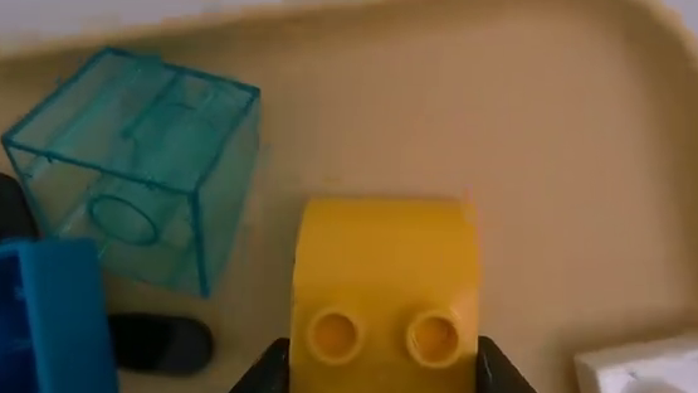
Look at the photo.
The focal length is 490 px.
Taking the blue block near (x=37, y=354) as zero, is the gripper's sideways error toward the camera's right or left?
right
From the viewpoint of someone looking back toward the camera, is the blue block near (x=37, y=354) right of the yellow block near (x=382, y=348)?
yes
